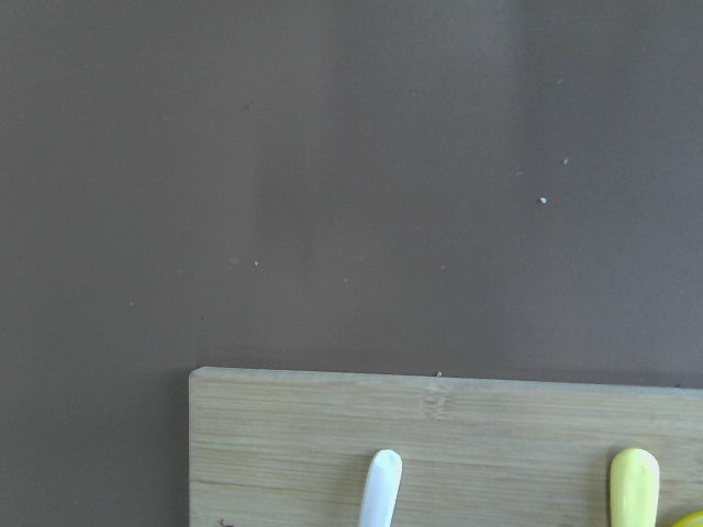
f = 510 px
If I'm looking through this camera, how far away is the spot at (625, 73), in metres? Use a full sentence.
The spot at (625, 73) appears at a camera distance of 0.264 metres.

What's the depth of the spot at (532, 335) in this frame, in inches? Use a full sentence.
Relative to the camera, the spot at (532, 335) sits at a depth of 10.8 inches.

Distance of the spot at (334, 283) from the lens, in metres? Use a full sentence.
From the viewpoint of this photo, the spot at (334, 283) is 0.296 metres away.

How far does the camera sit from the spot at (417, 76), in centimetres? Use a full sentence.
Seen from the camera, the spot at (417, 76) lies at a depth of 28.4 centimetres.

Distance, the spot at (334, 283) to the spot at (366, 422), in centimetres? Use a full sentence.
A string stretched from the spot at (334, 283) to the spot at (366, 422) would measure 7.9 centimetres.

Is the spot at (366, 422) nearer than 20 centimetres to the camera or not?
No

